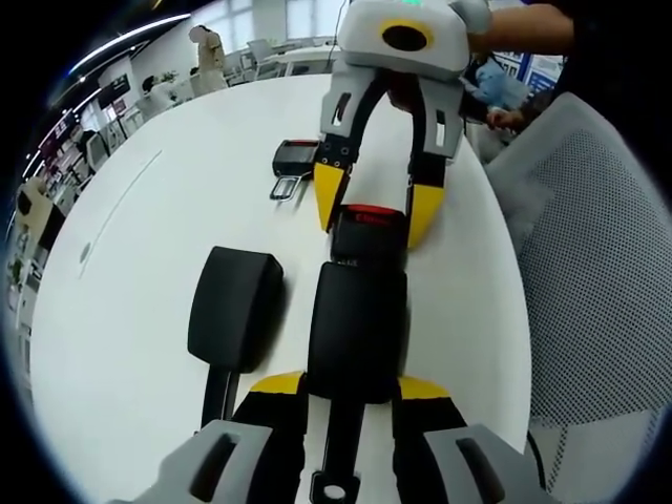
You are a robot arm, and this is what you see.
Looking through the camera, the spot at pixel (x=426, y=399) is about 0.08 m away.
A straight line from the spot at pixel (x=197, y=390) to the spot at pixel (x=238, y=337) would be 0.07 m long.
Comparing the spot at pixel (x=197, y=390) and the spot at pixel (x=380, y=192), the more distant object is the spot at pixel (x=380, y=192).
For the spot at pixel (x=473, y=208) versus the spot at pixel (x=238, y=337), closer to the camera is the spot at pixel (x=238, y=337).
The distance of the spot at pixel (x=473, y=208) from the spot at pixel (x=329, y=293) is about 0.18 m.
